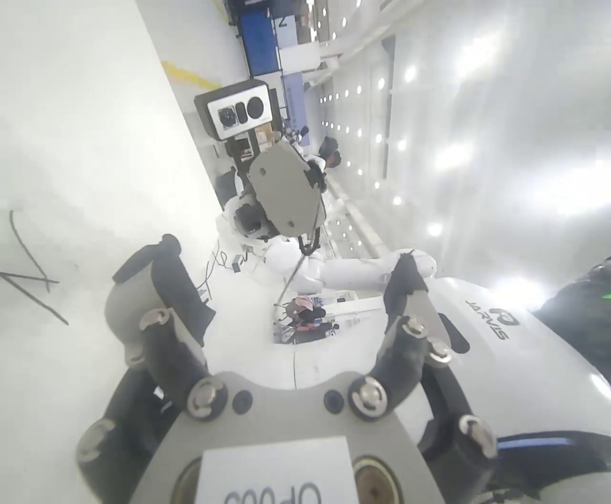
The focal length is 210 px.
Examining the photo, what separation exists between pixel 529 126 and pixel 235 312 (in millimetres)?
4516

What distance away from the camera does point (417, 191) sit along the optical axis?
4737 millimetres

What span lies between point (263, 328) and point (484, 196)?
423.5cm

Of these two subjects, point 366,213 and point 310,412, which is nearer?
point 310,412

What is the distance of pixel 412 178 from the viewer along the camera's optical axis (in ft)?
15.74

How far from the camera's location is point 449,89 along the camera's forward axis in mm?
3679

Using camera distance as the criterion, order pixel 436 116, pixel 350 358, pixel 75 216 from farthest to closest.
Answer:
pixel 436 116
pixel 350 358
pixel 75 216

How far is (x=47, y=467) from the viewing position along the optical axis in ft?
0.67

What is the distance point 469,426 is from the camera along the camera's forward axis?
0.06 m

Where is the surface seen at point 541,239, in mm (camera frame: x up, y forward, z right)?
(149, 3022, 3511)

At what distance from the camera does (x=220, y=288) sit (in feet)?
6.98

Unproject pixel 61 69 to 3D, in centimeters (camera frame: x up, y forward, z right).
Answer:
(24.6, 28.9, -31.7)

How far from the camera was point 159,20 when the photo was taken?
1805mm

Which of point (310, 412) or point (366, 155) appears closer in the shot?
point (310, 412)

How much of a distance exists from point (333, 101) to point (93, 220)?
758.4 cm

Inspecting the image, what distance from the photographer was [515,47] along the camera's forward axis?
2812 mm

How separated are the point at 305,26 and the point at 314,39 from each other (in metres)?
0.51
